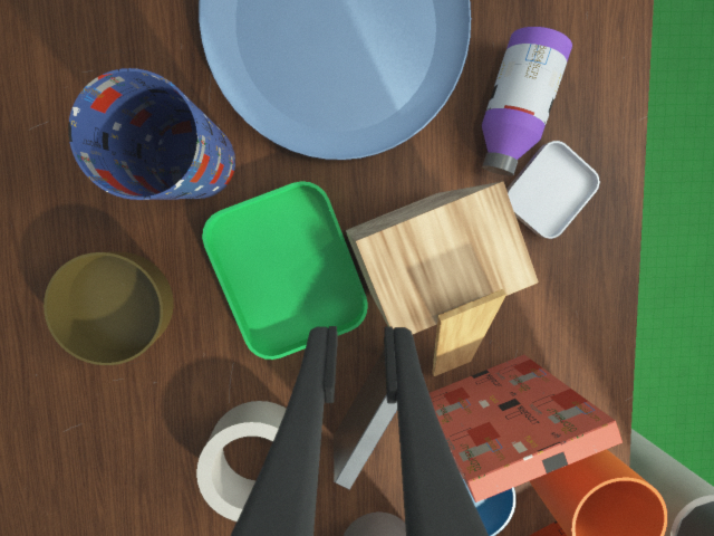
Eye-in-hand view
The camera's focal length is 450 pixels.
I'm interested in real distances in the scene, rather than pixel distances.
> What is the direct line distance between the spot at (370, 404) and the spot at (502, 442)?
Approx. 4.7 in
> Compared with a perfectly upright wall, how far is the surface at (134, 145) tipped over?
Approx. 2 degrees
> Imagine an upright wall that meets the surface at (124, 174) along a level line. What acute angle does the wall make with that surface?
Approx. 2 degrees
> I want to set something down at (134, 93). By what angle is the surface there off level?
Approx. 88 degrees
